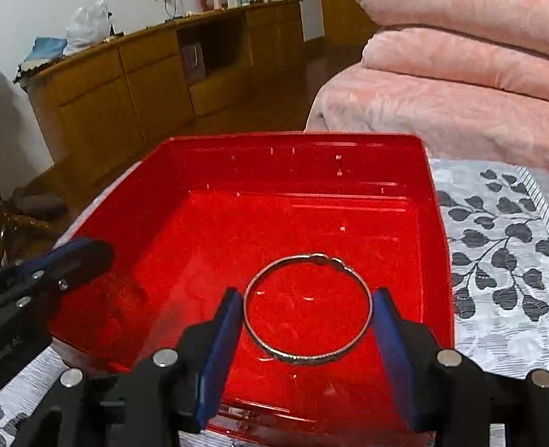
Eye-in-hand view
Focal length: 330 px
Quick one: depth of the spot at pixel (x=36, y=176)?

1.52 meters

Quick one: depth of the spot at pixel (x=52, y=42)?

1.23 meters

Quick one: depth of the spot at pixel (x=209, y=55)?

1.98 meters

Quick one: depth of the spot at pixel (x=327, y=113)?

0.72 meters

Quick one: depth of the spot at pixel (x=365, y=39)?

3.26 meters

